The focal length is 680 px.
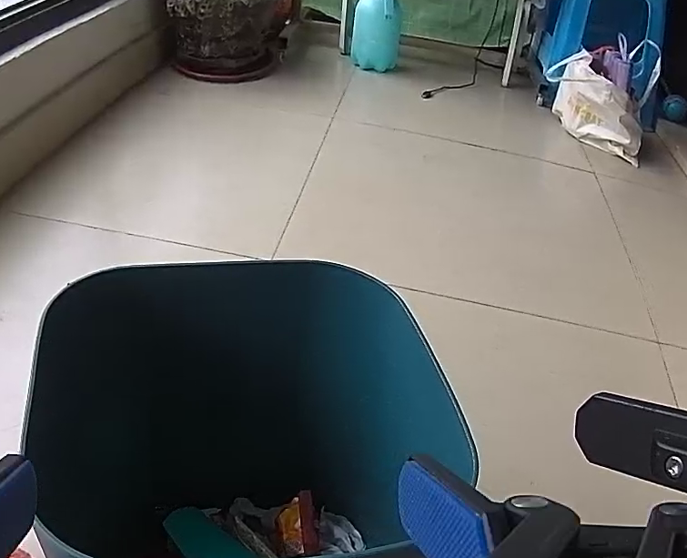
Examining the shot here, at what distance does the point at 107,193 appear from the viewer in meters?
1.060

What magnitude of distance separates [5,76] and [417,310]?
0.740 m

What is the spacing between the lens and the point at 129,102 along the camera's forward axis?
1.391 metres

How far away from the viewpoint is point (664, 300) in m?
1.051

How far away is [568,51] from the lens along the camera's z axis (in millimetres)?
1682

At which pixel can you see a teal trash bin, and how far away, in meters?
(135,332), 0.439 meters

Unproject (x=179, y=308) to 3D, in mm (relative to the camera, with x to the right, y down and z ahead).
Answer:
(-109, 19, 443)

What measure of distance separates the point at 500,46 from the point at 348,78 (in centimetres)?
52.7

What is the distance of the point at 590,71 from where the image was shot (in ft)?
4.837

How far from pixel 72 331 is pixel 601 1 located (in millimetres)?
1685

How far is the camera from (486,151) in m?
1.424

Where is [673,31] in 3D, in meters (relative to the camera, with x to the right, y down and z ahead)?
(1.001, -0.718, 1.738)

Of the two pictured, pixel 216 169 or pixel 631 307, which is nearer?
pixel 631 307

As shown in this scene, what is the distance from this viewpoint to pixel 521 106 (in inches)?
68.25

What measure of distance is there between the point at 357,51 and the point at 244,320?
1.462m

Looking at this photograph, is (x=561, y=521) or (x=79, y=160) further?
(x=79, y=160)

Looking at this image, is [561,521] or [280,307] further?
[280,307]

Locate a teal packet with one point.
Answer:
(207, 539)

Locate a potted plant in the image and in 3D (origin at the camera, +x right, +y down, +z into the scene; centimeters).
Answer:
(226,9), at (-25.3, -62.4, 146.0)

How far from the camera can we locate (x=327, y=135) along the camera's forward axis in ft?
4.489
